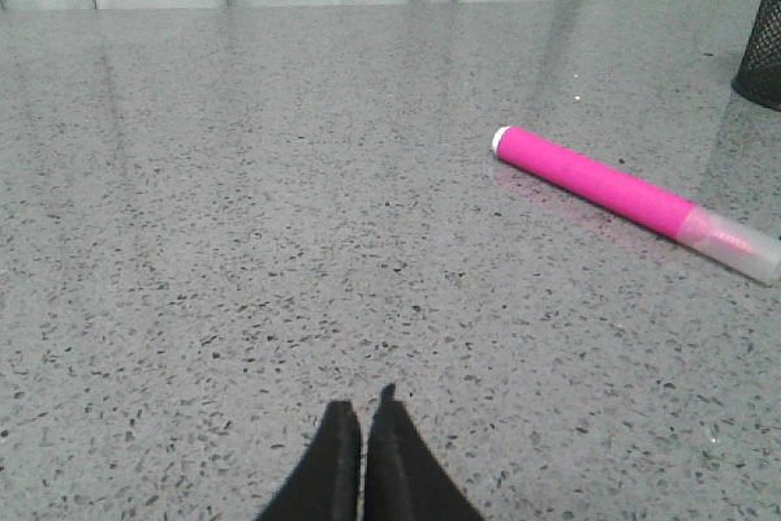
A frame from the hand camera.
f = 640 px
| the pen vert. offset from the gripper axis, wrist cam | up 0.3cm |
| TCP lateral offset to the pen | right 11.9cm |
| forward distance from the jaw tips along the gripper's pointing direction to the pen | 13.8cm |
